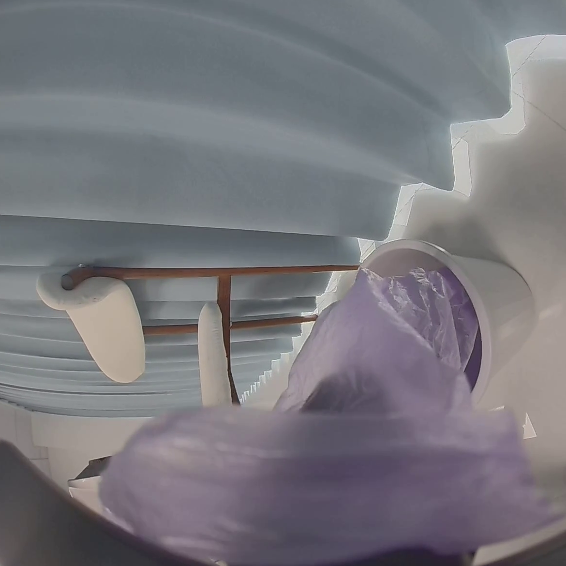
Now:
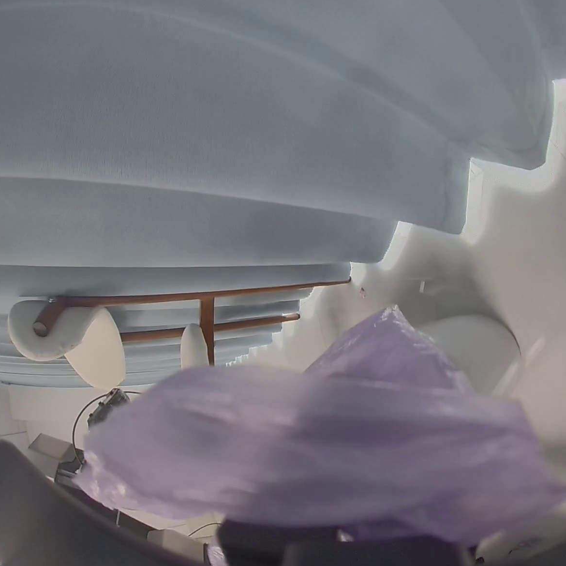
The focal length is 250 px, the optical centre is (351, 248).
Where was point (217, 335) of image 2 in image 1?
[234, 336]
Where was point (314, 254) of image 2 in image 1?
[320, 221]
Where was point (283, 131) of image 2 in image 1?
[283, 87]
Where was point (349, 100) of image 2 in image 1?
[332, 71]
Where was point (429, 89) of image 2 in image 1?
[390, 53]
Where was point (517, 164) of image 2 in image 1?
[486, 115]
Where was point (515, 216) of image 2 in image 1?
[499, 165]
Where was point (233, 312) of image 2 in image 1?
[250, 307]
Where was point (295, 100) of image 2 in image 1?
[291, 68]
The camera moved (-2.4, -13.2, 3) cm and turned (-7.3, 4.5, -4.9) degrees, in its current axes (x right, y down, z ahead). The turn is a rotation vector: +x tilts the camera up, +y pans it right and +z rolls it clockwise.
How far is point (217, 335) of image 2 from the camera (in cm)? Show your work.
Same point in image 1: (234, 336)
Lens distortion: too large to triangulate
Depth by eye ≈ 75.2 cm
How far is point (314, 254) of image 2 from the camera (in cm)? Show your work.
Same point in image 1: (320, 221)
Lens distortion: small
Without the rotation = (320, 221) rotated by (7.3, -4.5, 4.9) degrees = (303, 184)
Shift in y = 184 − 254 = -70 px
Pixels from centre = 184 − 248 = -64 px
Depth = (focal length × move down − pixels from centre × move ahead) ÷ shift = (250 × (-13.2) − (-64) × 3) ÷ (-70) = (-3300 − (-192)) ÷ (-70) = -3108 ÷ (-70) = 44.4 cm
